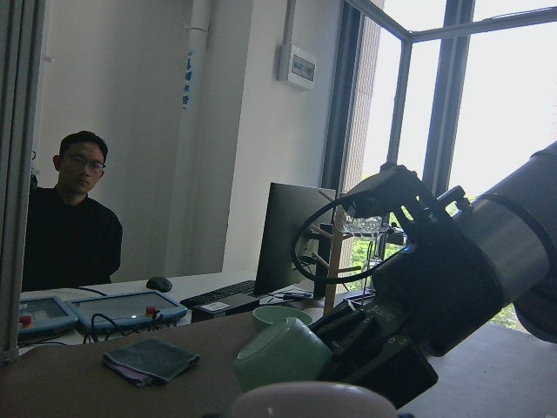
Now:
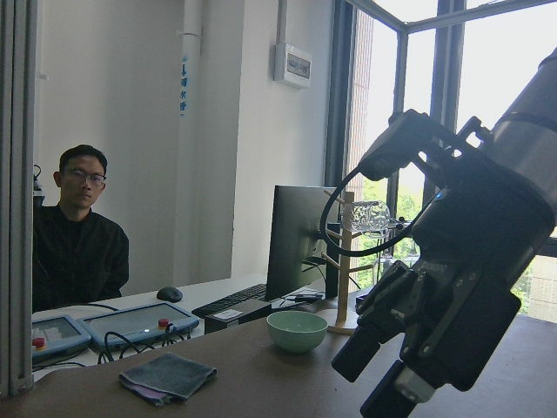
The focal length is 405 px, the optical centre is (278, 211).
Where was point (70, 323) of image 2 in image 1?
[58, 304]
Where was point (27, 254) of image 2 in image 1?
[21, 230]
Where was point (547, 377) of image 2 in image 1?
[523, 386]
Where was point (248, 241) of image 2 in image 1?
[241, 238]
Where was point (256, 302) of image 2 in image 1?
[244, 297]
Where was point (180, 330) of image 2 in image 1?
[167, 318]
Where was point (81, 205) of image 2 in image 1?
[78, 190]
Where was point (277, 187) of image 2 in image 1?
[272, 185]
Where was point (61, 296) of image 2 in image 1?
[51, 278]
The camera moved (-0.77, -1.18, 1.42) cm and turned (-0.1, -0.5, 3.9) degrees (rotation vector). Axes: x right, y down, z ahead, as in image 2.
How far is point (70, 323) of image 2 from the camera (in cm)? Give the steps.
Match in image 1: (58, 304)
Lens distortion: small
Without the rotation = (58, 304) rotated by (0.1, 0.5, -3.9) degrees = (69, 317)
Parallax in y = 317 - 323 = -6 px, too small to triangulate
Depth by eye ≈ 114.2 cm
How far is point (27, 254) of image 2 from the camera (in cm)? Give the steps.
Match in image 1: (21, 230)
Lens distortion: small
Without the rotation = (21, 230) rotated by (0.1, 0.5, -3.9) degrees = (28, 246)
Parallax in y = 246 - 254 = -8 px, too small to triangulate
Depth by eye ≈ 63.2 cm
